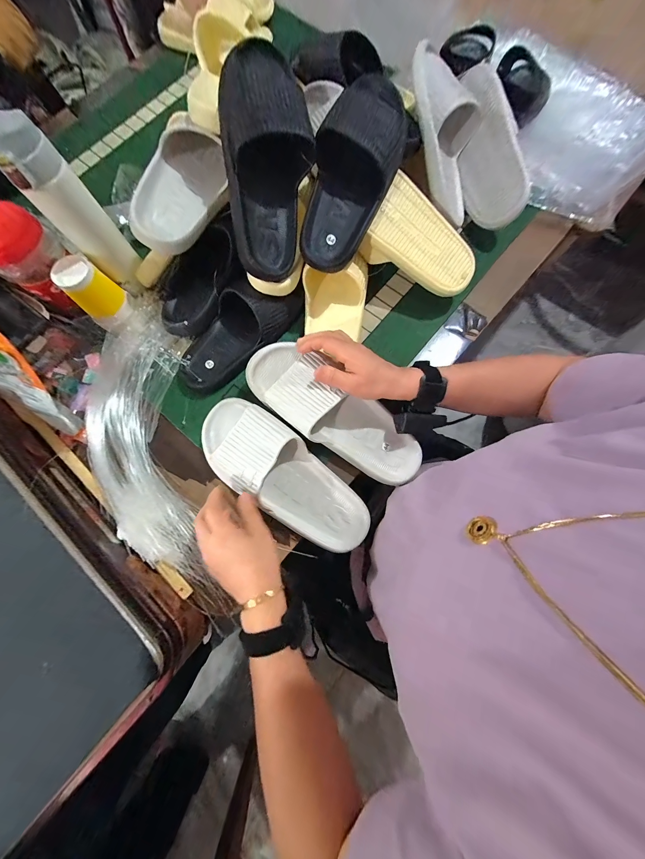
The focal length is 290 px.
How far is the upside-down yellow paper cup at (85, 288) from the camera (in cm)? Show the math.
Edges: (59, 259), (123, 319)
Physical size ≈ 13.6 cm
Apparent size = √((123 - 59)² + (319 - 259)²) = 88 px
Depth = focal length × physical size / apparent size = 290 × 13.6 / 88 = 44.8 cm
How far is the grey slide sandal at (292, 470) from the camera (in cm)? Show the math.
Edges: (204, 418), (366, 534)
Physical size ≈ 27.8 cm
Apparent size = √((366 - 204)² + (534 - 418)²) = 199 px
Depth = focal length × physical size / apparent size = 290 × 27.8 / 199 = 40.5 cm
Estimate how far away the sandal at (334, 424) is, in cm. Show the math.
Edges: (256, 353), (413, 476)
Physical size ≈ 28.9 cm
Apparent size = √((413 - 256)² + (476 - 353)²) = 199 px
Depth = focal length × physical size / apparent size = 290 × 28.9 / 199 = 42.1 cm
